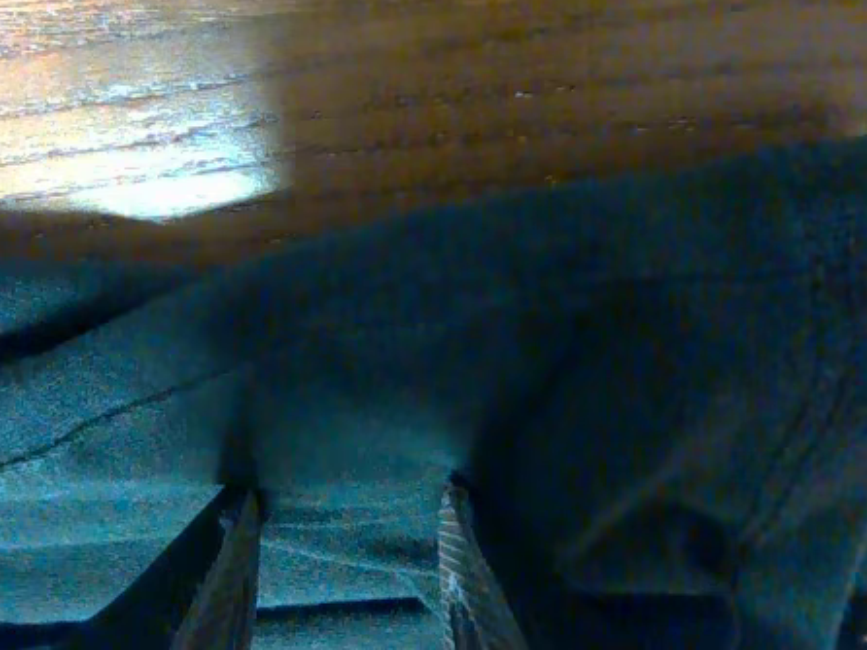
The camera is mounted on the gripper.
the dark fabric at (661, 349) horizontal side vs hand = Right
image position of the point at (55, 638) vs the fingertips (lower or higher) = Lower
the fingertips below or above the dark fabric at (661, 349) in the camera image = Below
